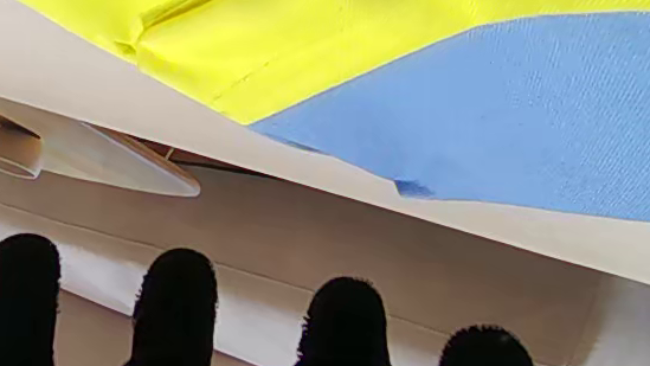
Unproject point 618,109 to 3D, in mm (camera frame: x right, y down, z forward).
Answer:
(83, -22, 219)

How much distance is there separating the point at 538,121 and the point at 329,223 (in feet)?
1.347

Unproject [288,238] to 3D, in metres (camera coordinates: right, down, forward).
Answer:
(-0.038, 0.054, 0.647)

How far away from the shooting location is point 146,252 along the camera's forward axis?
2.217 ft

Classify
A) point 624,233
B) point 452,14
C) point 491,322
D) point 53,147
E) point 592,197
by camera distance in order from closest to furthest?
1. point 452,14
2. point 592,197
3. point 624,233
4. point 491,322
5. point 53,147

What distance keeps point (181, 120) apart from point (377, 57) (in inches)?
14.28

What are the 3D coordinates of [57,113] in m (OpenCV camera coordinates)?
(-0.311, -0.082, 0.710)

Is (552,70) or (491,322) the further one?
(491,322)

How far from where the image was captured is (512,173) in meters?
0.282

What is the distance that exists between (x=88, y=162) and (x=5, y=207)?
0.131 metres

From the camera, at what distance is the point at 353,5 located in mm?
201

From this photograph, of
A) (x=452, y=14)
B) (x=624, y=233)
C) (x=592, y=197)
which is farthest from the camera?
(x=624, y=233)

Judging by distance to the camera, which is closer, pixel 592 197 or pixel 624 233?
pixel 592 197

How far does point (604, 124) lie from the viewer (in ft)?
0.748

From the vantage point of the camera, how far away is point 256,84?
253 mm

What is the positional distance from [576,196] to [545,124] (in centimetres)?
4.6

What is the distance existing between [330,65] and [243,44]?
0.032 metres

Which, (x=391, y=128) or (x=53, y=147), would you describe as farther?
(x=53, y=147)

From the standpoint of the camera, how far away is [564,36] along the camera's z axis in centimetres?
19.9

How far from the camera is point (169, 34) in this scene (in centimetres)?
23.3

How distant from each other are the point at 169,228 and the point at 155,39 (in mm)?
467

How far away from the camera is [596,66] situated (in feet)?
0.678

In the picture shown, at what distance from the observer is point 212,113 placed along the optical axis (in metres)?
0.525
